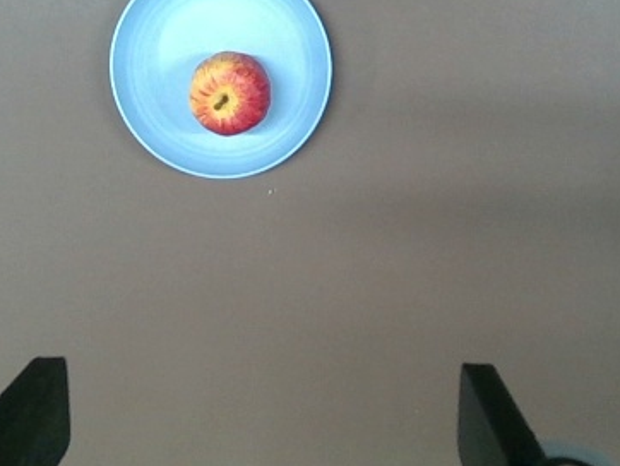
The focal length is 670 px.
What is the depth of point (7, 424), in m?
0.12
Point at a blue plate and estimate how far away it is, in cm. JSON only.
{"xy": [201, 7], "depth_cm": 60.3}
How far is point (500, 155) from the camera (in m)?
0.64
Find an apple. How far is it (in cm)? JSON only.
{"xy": [230, 84], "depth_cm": 56.0}
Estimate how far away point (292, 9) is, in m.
0.59
